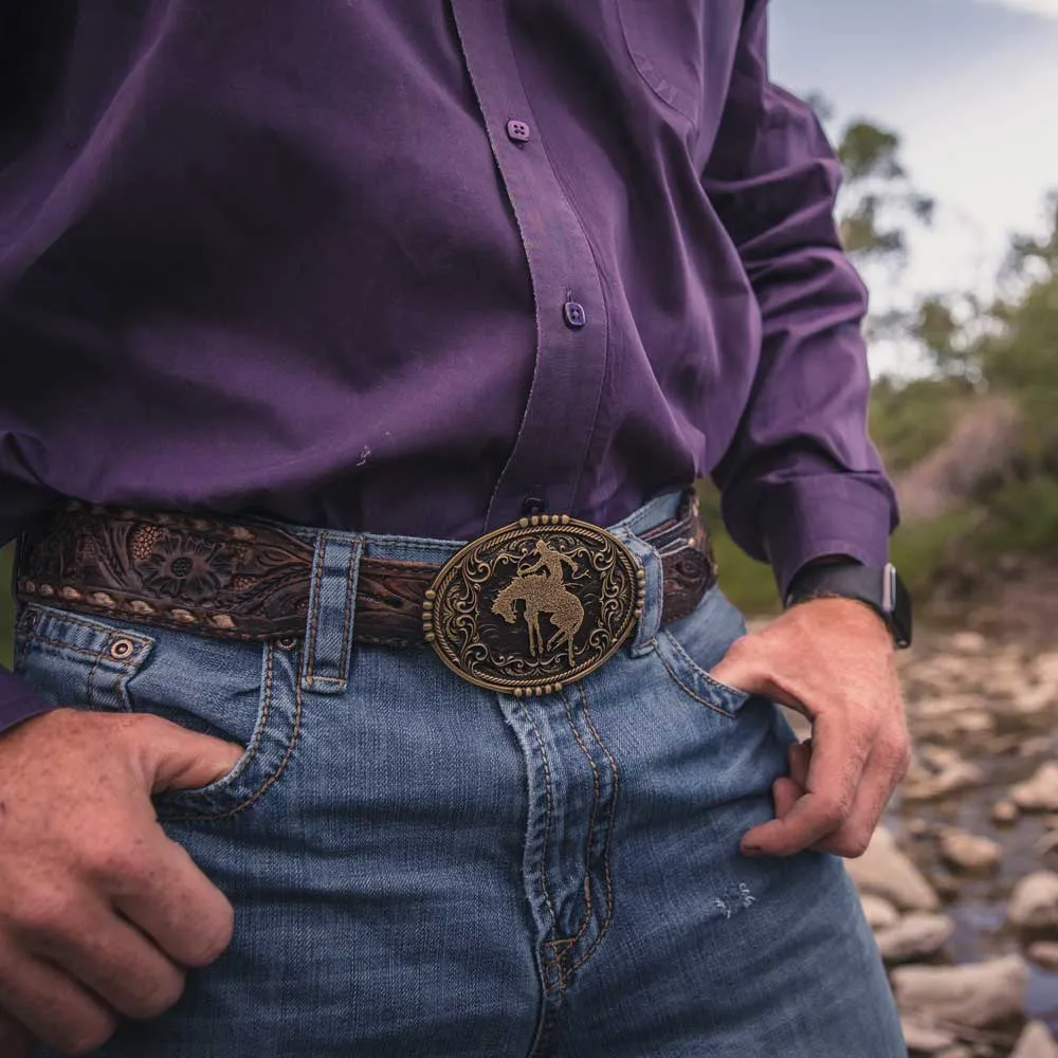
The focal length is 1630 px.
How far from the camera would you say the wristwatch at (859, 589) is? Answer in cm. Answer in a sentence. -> In camera coordinates, the wristwatch at (859, 589) has a depth of 86.0 cm.
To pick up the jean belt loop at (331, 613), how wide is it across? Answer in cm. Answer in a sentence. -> A gripper closing on the jean belt loop at (331, 613) needs an opening of about 1.9 cm.
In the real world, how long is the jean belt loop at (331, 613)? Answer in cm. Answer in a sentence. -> The span of the jean belt loop at (331, 613) along its longest direction is 6.8 cm.
